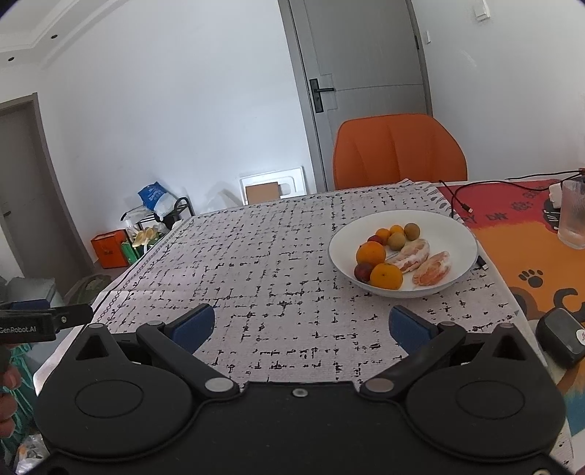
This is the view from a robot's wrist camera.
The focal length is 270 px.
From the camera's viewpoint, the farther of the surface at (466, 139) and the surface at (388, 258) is the surface at (466, 139).
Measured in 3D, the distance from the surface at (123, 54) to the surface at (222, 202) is 1.57 m.
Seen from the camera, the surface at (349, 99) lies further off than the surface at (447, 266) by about 1.28 m.
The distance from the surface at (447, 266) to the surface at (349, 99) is 1.61 m.
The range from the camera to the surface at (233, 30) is 1.40 m.
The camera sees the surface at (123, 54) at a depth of 1.45 m.
